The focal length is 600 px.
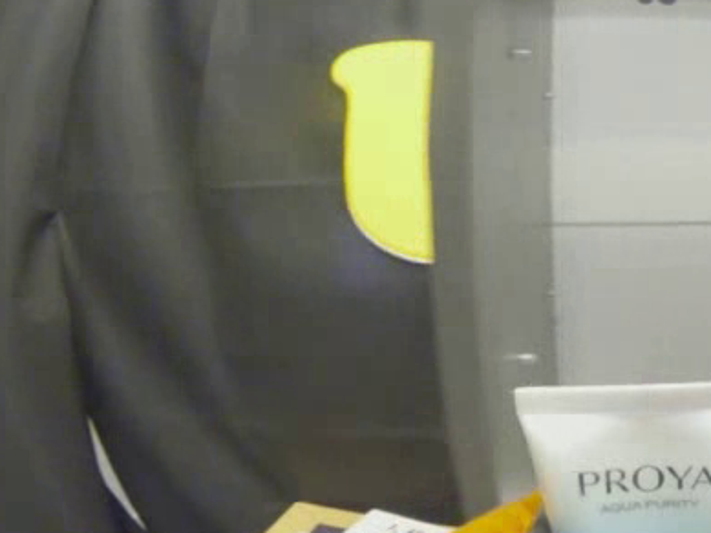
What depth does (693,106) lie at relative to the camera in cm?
41.6

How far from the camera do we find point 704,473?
3.70 inches

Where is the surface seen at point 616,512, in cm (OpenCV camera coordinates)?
(4.6, 5.8, 10.1)

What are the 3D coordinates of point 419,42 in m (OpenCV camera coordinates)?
(0.065, -0.330, 0.724)

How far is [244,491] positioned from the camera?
2.959 ft

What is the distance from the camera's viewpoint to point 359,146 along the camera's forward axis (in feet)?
2.512

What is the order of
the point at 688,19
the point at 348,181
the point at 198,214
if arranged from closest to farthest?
the point at 688,19, the point at 348,181, the point at 198,214

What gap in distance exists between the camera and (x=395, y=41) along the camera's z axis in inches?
29.66

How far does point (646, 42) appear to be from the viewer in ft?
1.396

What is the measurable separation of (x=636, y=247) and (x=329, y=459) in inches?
23.51

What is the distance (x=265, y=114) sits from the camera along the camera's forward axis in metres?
0.823

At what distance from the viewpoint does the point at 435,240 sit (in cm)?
20.1

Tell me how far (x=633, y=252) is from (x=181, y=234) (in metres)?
0.658

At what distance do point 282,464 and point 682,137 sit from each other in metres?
0.768

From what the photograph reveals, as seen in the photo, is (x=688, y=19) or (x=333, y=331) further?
(x=333, y=331)

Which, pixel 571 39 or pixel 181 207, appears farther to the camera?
pixel 181 207

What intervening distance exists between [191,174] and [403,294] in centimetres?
38.3

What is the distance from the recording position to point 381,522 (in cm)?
67.2

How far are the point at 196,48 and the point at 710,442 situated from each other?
93.3cm

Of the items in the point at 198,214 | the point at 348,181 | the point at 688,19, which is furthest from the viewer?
the point at 198,214

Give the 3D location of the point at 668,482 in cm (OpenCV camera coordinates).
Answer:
(5.6, 5.1, 9.7)

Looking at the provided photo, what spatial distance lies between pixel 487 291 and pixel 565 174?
1.008 ft

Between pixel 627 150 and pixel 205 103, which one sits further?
pixel 205 103
